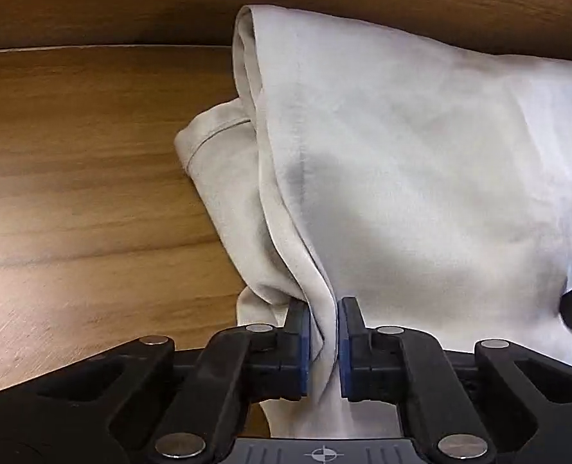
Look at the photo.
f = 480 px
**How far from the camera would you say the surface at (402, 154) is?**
Approx. 18.4 cm.

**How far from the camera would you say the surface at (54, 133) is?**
Approx. 16.7 cm.

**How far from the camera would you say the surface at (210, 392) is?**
Approx. 7.7 cm.

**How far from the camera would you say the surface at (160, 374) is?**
Approx. 8.6 cm.

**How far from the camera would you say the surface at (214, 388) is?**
Approx. 7.8 cm.

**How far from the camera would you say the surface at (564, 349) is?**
Approx. 19.1 cm.

